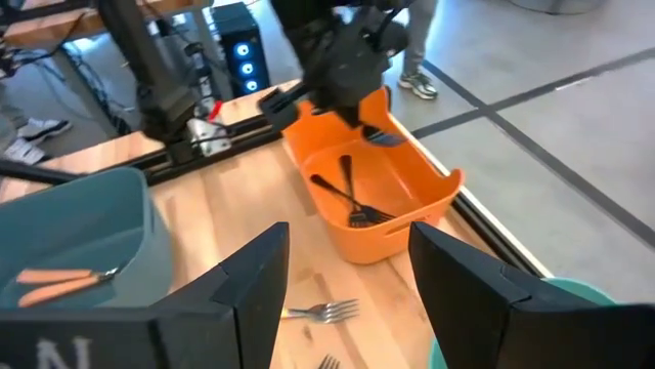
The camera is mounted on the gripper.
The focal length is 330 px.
pointing at the utensil near x=329, y=313: required horizontal and vertical move
Report lengths in cm. Answer in a sentence.
The lateral and vertical move bringing the gripper in line with the utensil near x=329, y=313 is 0.6cm left and 25.1cm down.
Approach-axis distance from fingertips to the utensil near x=329, y=313, please. Report lengths in cm. Answer in a sentence.
Along the gripper's pointing direction, the utensil near x=329, y=313 lies ahead of the fingertips by 24.4cm.
